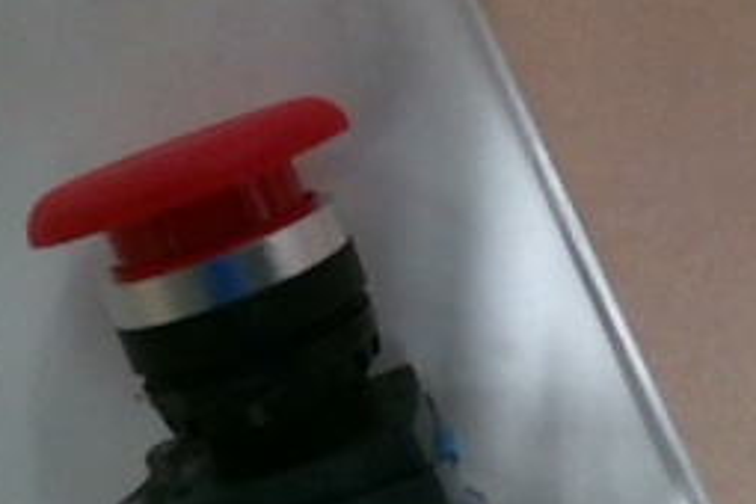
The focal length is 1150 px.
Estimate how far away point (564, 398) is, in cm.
17.4
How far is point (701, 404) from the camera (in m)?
0.211
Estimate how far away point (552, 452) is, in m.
0.175
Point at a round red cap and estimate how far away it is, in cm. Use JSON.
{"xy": [211, 191], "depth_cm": 13.1}
